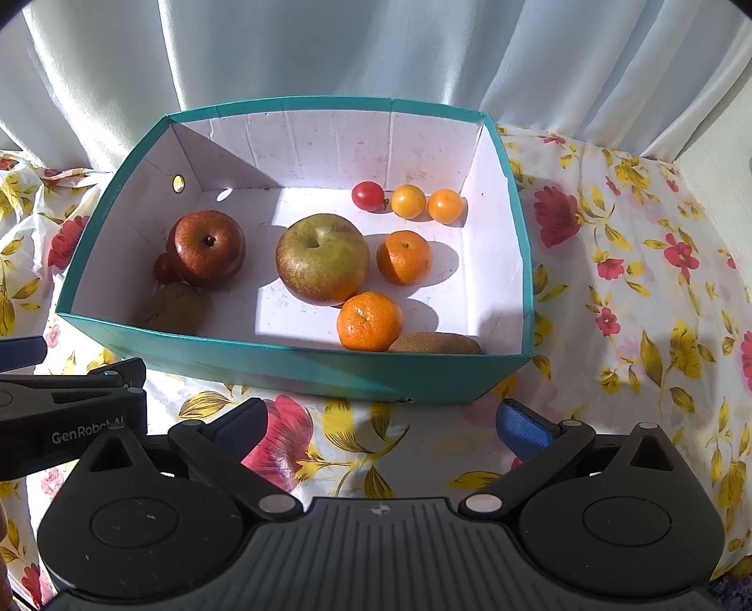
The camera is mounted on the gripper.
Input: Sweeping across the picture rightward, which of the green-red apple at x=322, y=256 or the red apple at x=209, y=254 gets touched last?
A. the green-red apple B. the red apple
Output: A. the green-red apple
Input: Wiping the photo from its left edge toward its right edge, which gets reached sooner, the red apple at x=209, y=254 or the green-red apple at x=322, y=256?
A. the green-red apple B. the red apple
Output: B. the red apple
